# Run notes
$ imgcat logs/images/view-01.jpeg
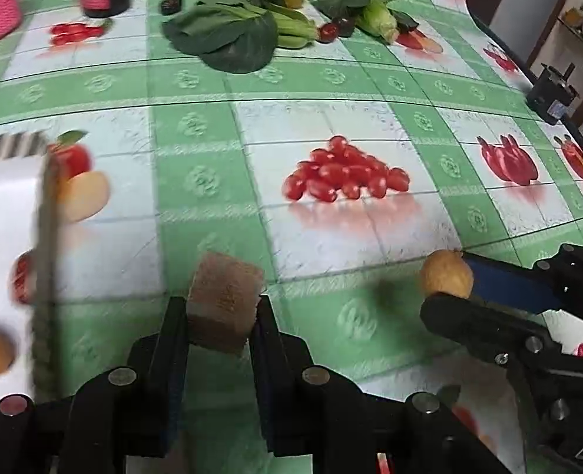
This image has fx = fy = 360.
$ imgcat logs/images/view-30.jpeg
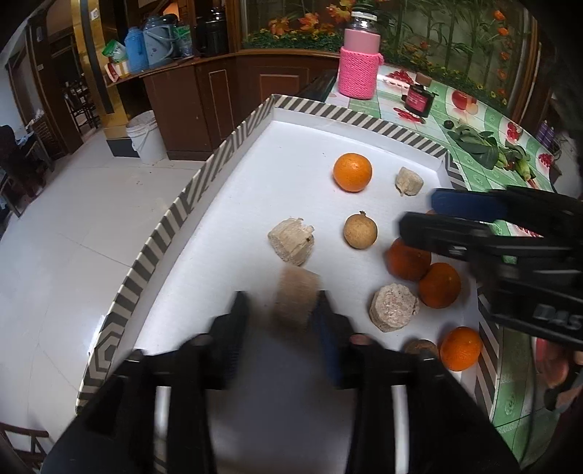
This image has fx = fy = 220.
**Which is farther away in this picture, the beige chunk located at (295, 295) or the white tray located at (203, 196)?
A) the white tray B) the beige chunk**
A)

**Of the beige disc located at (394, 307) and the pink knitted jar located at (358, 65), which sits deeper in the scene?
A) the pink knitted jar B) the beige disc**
A)

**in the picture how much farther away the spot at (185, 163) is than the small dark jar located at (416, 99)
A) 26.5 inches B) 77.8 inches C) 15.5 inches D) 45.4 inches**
D)

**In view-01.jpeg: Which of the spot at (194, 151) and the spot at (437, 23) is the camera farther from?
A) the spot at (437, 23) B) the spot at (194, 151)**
A)

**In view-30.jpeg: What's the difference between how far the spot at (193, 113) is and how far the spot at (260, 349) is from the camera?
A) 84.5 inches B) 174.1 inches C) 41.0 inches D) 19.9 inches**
C)

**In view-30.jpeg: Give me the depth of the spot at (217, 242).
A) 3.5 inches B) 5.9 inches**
B)

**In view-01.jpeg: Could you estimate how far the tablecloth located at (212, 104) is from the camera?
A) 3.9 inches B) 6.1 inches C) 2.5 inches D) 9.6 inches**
D)

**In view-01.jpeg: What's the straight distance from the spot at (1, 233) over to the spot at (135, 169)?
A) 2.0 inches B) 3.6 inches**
B)

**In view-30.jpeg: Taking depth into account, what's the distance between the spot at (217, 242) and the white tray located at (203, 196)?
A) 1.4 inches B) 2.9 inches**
A)

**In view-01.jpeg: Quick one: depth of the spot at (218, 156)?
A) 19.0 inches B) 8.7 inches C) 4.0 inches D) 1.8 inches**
B)

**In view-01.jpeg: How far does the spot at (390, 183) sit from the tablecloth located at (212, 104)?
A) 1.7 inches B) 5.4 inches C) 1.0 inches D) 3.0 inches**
B)

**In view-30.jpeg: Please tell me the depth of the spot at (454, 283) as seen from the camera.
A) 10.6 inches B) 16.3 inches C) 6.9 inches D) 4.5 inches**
D)

